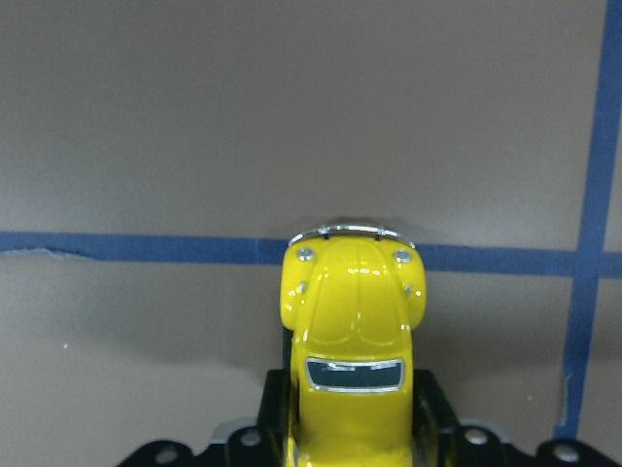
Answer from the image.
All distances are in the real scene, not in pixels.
The estimated distance from the spot at pixel (85, 301) to the spot at pixel (184, 54) is 9 centimeters.
Relative to the camera, the spot at pixel (85, 301) sits at a depth of 16 centimeters.
Out of the spot at pixel (185, 35) and the spot at pixel (607, 387), closest to the camera is the spot at pixel (185, 35).
From where the picture was taken, the spot at pixel (454, 317) is about 17 centimeters away.
The 3D distance between the spot at pixel (536, 286) and the spot at pixel (607, 387) comes to 5 centimeters.
From the viewpoint of this photo, the spot at pixel (184, 54) is 15 centimeters away.
The spot at pixel (591, 216) lies at roughly 16 centimeters from the camera.
Measured from the camera, the spot at pixel (536, 286) is 17 centimeters away.
